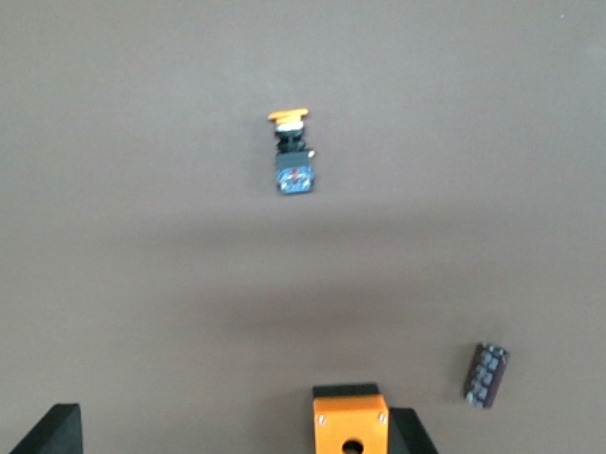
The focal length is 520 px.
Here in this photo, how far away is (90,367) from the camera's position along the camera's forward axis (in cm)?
56.0

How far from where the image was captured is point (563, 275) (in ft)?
1.824

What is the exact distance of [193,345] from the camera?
558mm

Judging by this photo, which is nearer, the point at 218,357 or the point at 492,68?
the point at 492,68

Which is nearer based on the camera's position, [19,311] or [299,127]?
[299,127]

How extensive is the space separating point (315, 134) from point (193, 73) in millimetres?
137

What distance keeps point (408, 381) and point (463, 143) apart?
10.19 inches

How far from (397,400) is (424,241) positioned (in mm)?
178

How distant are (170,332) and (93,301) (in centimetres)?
8.9

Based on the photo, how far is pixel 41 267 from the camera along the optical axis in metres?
0.542

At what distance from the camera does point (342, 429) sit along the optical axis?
51.1 cm

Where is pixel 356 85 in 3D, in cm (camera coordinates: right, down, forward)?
(5.2, -14.0, 52.2)

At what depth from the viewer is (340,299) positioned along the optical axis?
55.5 cm

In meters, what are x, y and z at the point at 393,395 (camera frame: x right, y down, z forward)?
(0.098, 0.184, 0.572)

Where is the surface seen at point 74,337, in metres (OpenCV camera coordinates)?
(-0.250, 0.121, 0.554)

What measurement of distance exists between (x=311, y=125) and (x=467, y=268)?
22.0 cm

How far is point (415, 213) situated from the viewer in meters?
0.543

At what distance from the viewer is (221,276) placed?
0.548 metres

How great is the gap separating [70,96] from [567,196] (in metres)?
0.516

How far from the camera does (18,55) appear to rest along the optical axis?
20.05 inches

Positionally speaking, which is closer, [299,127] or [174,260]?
[299,127]
